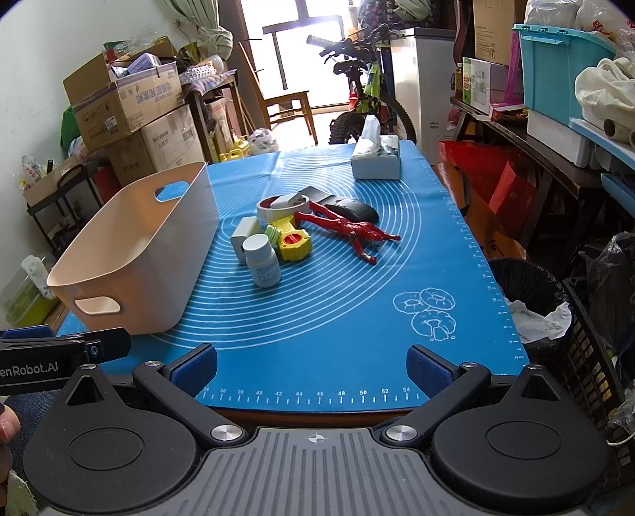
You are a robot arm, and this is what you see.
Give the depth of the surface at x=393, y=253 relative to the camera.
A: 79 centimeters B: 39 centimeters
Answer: B: 39 centimeters
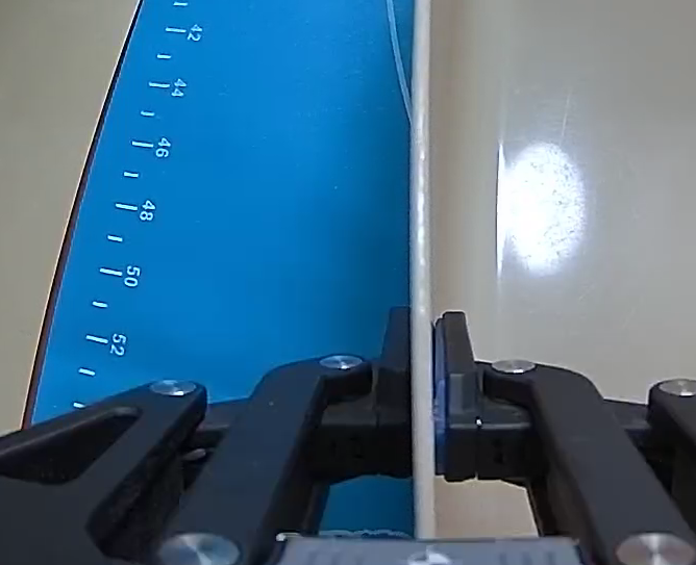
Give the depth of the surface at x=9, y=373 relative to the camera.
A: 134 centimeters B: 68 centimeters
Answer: B: 68 centimeters
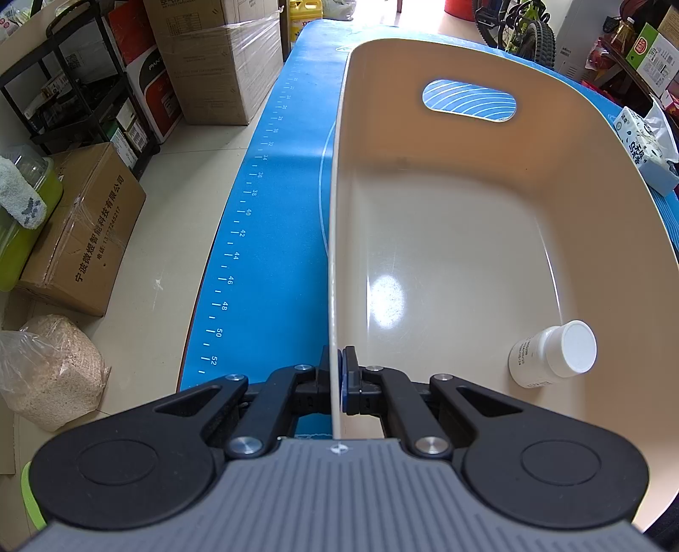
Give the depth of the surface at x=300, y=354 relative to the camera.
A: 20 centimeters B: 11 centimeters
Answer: A: 20 centimeters
